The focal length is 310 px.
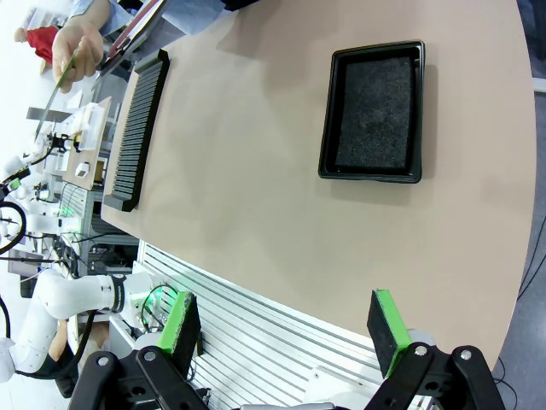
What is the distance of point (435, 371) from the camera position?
0.277ft

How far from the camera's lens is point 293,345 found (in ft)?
1.991

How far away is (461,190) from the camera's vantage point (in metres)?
0.307

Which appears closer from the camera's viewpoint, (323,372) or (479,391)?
(479,391)

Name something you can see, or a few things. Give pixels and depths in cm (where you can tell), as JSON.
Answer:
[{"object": "tray", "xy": [375, 112], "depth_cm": 37.4}, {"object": "PCB", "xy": [60, 83]}]

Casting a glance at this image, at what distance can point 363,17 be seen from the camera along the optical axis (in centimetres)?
40.5

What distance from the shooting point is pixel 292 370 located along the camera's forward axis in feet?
1.967

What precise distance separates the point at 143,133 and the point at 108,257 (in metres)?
1.915

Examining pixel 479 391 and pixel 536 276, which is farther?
pixel 536 276

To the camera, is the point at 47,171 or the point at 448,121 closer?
the point at 448,121

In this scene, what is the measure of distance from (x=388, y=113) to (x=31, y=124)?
16.414ft

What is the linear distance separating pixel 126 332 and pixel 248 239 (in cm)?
83.2

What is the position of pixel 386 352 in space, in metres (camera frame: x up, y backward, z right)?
(-0.055, -0.106, 0.044)

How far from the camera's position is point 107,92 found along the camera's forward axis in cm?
417.2

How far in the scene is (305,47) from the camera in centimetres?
47.5

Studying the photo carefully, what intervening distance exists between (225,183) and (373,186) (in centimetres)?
28.8

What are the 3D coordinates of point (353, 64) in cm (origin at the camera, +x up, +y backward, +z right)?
(21.0, -39.7, 11.4)

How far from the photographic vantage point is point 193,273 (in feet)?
2.807
